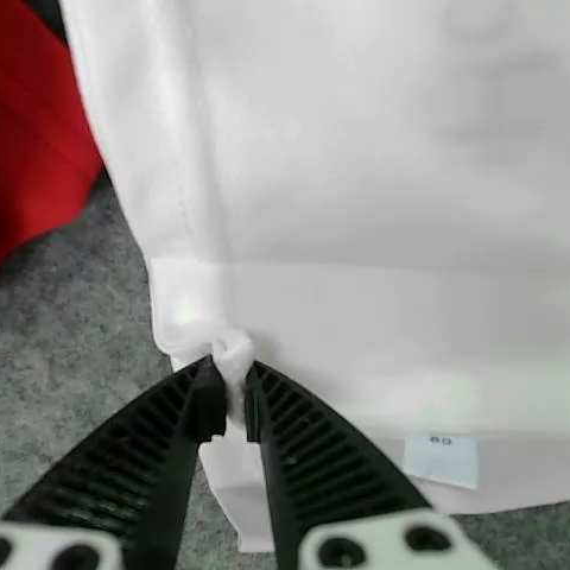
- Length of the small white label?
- around 0.019m
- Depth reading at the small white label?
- around 0.136m
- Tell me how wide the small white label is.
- around 0.012m
